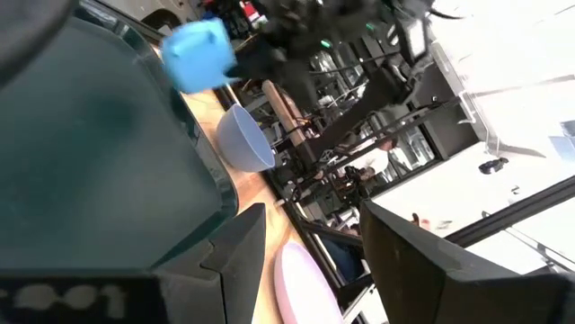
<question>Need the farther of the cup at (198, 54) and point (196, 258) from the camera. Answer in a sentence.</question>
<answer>Of the cup at (198, 54) and point (196, 258), the camera is farther from the cup at (198, 54).</answer>
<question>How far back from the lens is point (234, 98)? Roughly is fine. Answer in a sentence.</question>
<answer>The distance between the lens and point (234, 98) is 82 centimeters.</answer>
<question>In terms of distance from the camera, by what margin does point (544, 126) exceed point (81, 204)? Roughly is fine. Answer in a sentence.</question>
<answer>The depth of point (544, 126) minus the depth of point (81, 204) comes out to 309 centimeters.</answer>
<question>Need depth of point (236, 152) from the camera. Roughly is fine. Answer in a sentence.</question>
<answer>The scene depth at point (236, 152) is 55 centimeters.</answer>
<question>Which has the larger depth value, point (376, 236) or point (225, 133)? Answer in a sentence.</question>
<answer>Of point (376, 236) and point (225, 133), the more distant from the viewpoint is point (225, 133).</answer>
